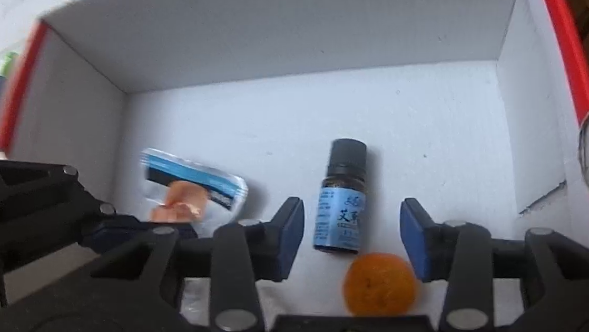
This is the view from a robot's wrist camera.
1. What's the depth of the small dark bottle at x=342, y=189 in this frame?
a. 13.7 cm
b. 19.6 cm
b.
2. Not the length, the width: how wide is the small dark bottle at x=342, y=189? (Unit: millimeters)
23 mm
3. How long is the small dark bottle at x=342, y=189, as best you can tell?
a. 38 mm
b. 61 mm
b.
